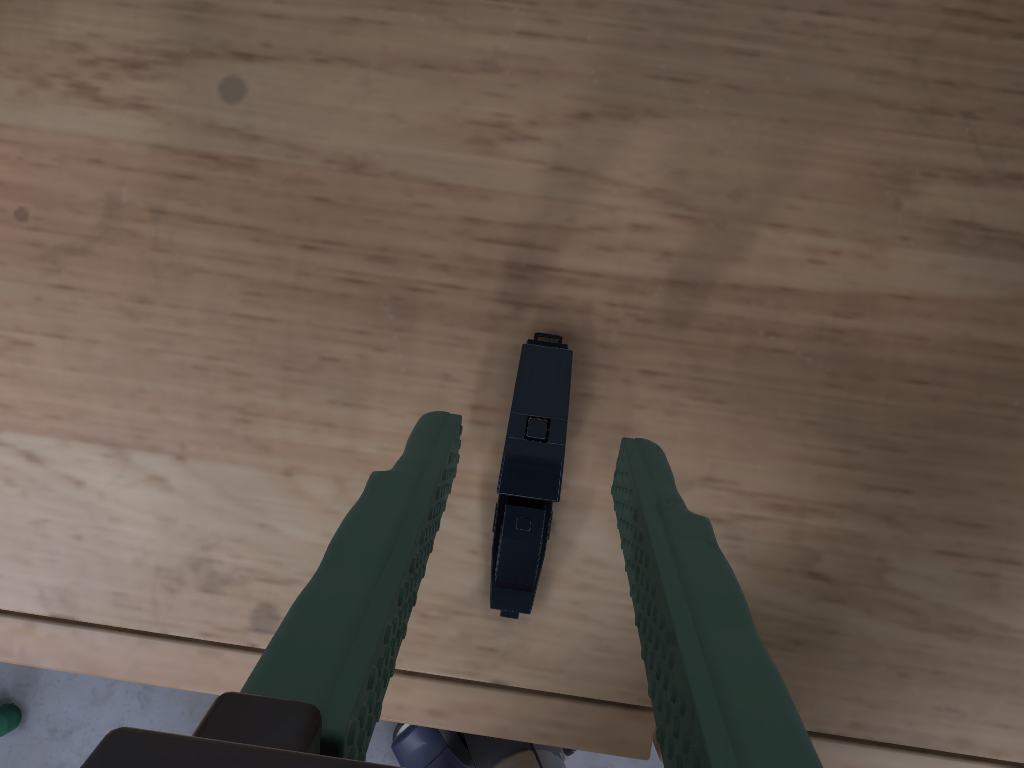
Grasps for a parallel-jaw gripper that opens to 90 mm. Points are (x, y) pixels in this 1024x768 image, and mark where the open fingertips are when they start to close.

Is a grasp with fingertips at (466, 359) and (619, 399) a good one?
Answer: Yes

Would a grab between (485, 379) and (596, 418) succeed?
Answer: Yes

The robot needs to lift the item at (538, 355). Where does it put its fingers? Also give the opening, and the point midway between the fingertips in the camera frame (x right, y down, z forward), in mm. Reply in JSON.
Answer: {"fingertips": [[477, 407], [598, 429]], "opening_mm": 42, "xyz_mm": [9, 12, 209]}

